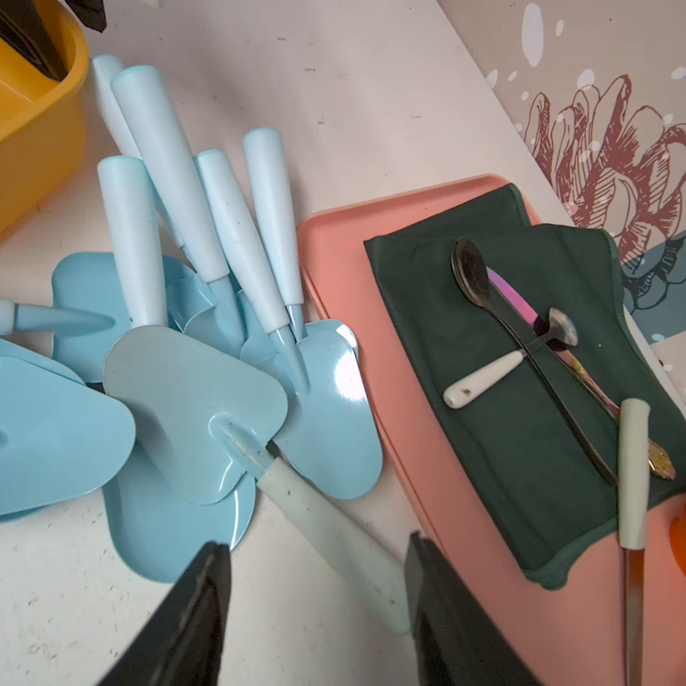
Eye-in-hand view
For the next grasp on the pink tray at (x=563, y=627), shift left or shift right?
With respect to the fingers, the pink tray at (x=563, y=627) is located on the right.

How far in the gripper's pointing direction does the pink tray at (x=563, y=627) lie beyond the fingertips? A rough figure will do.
Along the gripper's pointing direction, the pink tray at (x=563, y=627) lies ahead of the fingertips by 8 cm.

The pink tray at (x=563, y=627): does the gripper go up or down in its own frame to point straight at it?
In the gripper's frame, the vertical direction toward the pink tray at (x=563, y=627) is down.

